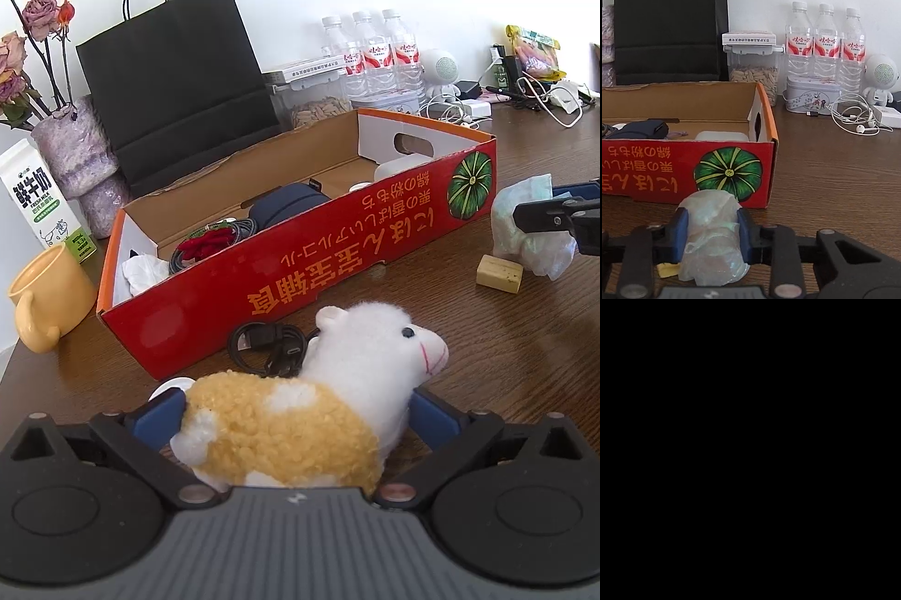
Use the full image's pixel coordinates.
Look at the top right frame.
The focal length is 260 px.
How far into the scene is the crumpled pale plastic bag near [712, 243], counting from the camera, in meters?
0.118
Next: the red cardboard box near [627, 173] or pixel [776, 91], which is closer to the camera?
red cardboard box near [627, 173]
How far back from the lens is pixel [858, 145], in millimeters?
394
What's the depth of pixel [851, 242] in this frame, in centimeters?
8.3
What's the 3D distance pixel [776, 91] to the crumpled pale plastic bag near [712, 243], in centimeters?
50.2
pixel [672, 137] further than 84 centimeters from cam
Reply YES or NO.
NO
